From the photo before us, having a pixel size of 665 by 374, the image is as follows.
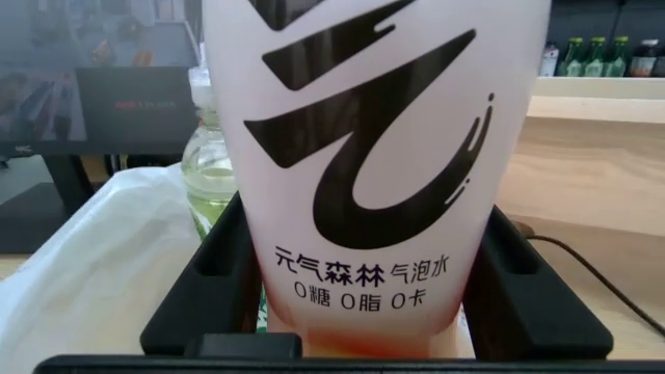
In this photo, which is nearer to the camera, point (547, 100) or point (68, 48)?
point (547, 100)

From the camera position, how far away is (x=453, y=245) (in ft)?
0.24

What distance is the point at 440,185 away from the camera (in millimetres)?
63

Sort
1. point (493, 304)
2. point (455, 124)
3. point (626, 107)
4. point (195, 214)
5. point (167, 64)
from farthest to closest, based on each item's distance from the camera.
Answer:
point (167, 64), point (626, 107), point (195, 214), point (493, 304), point (455, 124)

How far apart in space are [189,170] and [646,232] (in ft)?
1.71

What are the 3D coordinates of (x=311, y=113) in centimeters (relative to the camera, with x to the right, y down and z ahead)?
(-0.3, -1.2, 5.6)

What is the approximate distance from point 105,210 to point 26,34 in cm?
35.0

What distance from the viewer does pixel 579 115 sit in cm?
30.0

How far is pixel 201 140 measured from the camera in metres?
0.20

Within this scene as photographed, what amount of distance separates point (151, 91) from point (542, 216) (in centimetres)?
51.9

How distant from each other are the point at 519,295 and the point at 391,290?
0.03 meters

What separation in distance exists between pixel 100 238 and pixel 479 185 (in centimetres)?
22.2

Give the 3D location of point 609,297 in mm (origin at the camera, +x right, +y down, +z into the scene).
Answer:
(268, 107, 325)

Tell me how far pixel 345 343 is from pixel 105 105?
0.45 metres

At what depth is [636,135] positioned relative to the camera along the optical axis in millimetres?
376

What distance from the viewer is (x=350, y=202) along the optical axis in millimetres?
63

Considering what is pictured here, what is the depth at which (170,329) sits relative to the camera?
65 mm

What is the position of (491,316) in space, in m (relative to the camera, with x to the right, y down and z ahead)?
(0.037, 0.030, 0.079)

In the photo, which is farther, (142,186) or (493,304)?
(142,186)

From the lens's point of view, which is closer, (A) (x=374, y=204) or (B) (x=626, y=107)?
(A) (x=374, y=204)

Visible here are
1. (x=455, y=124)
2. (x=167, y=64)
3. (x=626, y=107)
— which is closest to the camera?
(x=455, y=124)

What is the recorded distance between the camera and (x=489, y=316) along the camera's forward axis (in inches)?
3.14

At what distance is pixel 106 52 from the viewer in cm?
39.6
